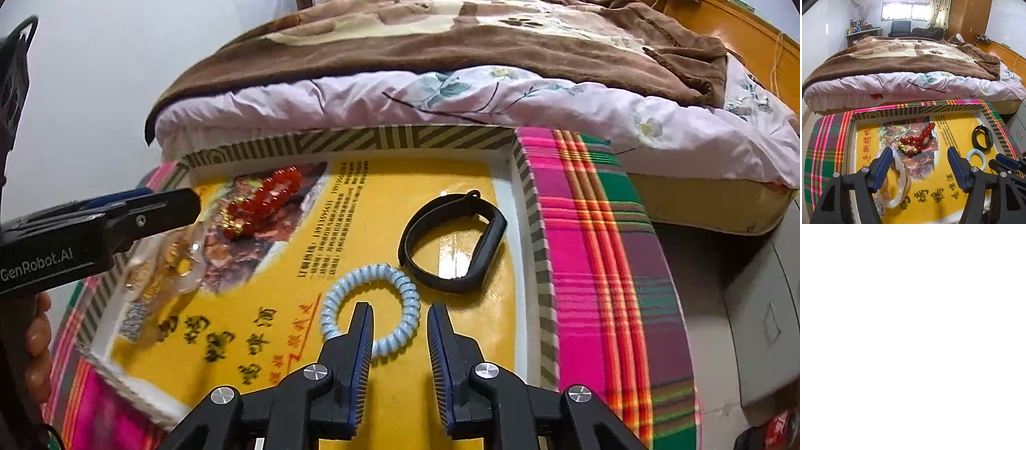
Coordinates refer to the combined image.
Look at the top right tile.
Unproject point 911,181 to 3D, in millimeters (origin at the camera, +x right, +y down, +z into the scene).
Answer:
(-6, 111, 145)

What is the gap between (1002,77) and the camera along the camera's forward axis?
0.75 meters

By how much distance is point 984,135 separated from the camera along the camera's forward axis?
21.9 centimetres

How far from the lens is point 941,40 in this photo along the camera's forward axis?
5.158 ft

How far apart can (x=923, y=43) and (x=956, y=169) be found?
5.168 feet

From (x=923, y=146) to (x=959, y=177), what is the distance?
0.405 feet

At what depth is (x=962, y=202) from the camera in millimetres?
117

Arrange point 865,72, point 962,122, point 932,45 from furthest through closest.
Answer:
point 932,45
point 865,72
point 962,122

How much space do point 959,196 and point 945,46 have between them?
59.66 inches

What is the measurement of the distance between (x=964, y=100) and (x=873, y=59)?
61.8cm

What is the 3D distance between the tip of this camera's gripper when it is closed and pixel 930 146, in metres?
0.07

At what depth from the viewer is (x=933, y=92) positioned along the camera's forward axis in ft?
1.63

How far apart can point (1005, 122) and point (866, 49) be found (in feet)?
4.94

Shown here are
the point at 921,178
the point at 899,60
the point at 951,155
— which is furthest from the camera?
the point at 899,60

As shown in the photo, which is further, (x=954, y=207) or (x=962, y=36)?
(x=962, y=36)

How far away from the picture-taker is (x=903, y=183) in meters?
0.11

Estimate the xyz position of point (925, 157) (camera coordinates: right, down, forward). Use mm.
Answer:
(20, 82, 178)

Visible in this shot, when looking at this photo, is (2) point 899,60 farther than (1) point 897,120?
Yes

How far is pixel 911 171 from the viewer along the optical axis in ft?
0.52

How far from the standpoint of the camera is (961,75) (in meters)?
0.58

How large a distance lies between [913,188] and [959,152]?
0.372 feet

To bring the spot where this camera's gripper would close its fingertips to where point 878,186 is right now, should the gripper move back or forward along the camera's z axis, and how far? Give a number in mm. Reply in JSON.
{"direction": "back", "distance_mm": 61}

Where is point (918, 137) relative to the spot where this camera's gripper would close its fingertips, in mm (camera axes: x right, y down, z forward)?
(-1, 2, 62)

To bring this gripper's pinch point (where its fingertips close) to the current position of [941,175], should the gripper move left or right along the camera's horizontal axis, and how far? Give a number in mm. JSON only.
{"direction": "right", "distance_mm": 38}

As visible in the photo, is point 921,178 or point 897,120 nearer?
point 921,178

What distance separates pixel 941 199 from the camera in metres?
0.12

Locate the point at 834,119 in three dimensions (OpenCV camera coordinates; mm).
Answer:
(-214, 14, 227)
